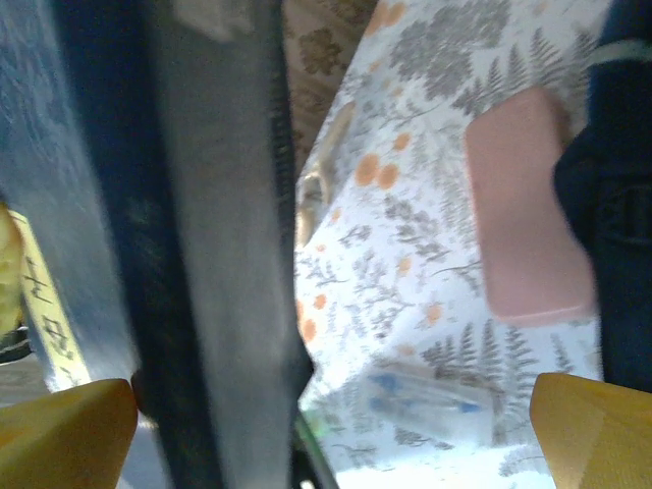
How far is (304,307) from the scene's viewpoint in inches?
19.59

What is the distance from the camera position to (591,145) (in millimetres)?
223

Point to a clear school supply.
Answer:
(428,402)

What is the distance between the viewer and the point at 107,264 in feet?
0.275

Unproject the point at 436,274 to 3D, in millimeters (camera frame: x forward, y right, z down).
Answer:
(344, 93, 26)

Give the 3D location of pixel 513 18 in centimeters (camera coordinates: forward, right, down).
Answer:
(33.9, 16.0, -19.4)

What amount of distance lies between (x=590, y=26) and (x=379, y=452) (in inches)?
14.77

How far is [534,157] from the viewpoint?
262 millimetres

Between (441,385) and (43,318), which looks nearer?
(43,318)

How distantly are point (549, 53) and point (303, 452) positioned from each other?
1.447 feet

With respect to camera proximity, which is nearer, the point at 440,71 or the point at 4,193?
the point at 4,193

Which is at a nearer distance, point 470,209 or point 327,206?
point 470,209

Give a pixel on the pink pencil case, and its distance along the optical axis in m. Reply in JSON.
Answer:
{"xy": [525, 204], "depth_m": 0.260}

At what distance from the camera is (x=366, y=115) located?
0.486 meters

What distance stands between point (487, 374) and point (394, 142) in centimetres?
25.4

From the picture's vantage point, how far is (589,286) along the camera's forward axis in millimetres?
222

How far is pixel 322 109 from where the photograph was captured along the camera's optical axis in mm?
634

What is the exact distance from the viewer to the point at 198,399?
93 mm

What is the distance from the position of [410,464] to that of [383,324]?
119mm
